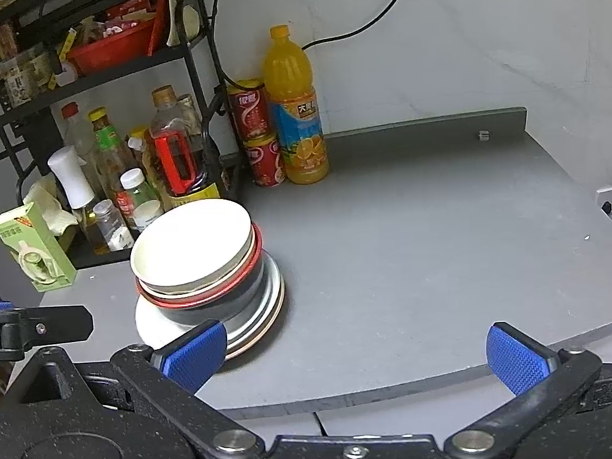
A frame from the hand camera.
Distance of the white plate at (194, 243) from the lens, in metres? 0.431 metres
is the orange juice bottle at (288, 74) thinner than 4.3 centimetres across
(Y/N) N
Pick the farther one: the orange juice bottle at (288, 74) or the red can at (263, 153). the red can
